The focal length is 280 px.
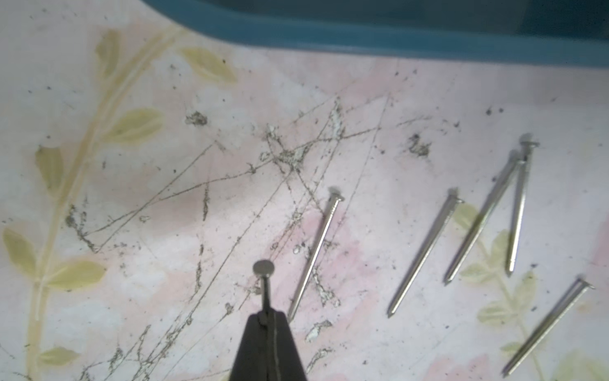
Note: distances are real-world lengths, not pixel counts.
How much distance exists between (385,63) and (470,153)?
65mm

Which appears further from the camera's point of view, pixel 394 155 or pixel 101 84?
pixel 394 155

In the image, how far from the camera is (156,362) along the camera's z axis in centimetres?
15.3

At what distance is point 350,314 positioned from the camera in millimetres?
169

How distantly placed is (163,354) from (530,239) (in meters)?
0.218

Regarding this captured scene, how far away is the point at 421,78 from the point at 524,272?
0.418 ft

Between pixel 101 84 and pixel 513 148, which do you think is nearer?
pixel 101 84

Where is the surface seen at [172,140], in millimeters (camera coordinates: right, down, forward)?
(-63, -22, 122)

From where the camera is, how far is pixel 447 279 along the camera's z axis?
0.174m

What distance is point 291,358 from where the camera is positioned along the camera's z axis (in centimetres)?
7.5

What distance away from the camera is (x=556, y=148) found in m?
0.166

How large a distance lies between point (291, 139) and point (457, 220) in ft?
0.336

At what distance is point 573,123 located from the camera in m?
0.163

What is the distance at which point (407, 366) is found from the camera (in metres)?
0.189

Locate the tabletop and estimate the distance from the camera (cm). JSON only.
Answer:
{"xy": [4, 103], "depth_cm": 10.3}

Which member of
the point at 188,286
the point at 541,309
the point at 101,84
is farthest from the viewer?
the point at 541,309

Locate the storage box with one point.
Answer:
(345, 39)

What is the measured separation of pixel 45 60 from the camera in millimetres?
102

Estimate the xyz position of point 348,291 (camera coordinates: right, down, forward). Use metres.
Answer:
(0.023, 0.053, 0.165)
